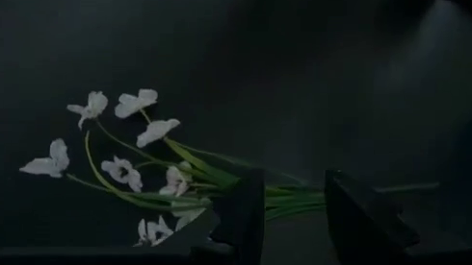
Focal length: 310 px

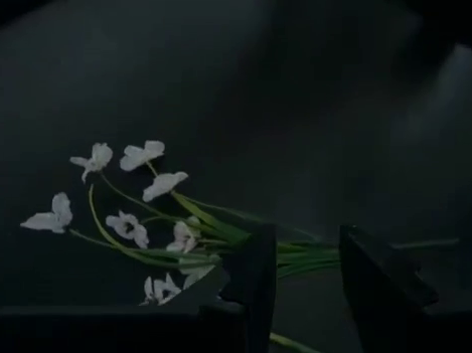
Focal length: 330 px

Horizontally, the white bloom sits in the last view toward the left.
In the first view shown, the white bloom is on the left.
